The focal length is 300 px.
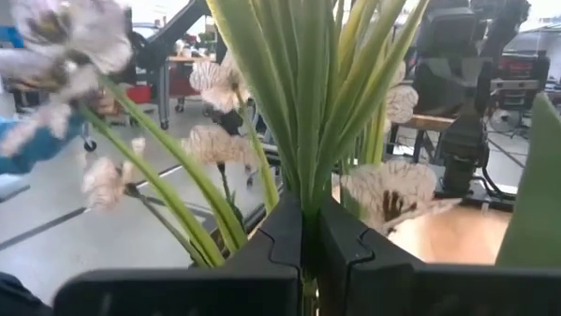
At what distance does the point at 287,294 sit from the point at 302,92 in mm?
70

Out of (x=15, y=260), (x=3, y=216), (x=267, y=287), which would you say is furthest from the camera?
(x=3, y=216)

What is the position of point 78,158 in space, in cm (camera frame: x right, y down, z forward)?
(-199.7, 0.0, 295.4)

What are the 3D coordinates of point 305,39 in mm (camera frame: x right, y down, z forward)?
(8, -36, 92)

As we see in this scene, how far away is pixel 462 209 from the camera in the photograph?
2.125 feet

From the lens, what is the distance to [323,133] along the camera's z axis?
10.0 cm

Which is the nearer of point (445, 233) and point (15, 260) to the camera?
point (445, 233)

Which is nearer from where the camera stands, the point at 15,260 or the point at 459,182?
the point at 459,182

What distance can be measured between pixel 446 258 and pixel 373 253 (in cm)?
49.9

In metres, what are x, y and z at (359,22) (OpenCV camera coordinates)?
(0.026, -0.044, 0.099)

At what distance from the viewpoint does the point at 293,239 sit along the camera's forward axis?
0.069m

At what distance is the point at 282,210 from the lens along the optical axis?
0.280ft

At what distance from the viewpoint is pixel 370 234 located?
0.233 ft

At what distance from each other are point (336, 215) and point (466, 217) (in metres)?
0.653

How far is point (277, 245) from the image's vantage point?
66 mm

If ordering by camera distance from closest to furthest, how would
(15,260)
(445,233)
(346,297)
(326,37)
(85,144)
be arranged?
1. (346,297)
2. (326,37)
3. (445,233)
4. (15,260)
5. (85,144)

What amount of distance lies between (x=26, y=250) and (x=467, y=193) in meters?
2.089

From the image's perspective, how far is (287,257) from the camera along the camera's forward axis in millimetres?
61

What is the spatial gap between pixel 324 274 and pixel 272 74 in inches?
2.42

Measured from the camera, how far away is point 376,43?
9.8 cm

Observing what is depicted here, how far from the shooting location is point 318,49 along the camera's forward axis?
92 millimetres

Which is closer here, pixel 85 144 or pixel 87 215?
pixel 87 215

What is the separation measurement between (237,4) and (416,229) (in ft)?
1.841
